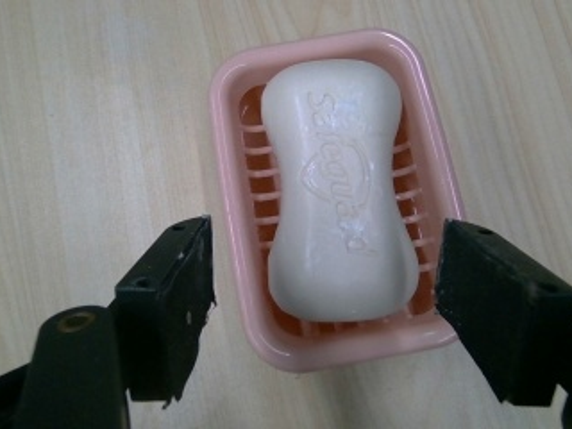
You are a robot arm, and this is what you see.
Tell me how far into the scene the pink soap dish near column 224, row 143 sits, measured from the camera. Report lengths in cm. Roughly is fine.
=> 14 centimeters
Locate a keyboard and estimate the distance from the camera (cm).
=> I can't see the keyboard here.
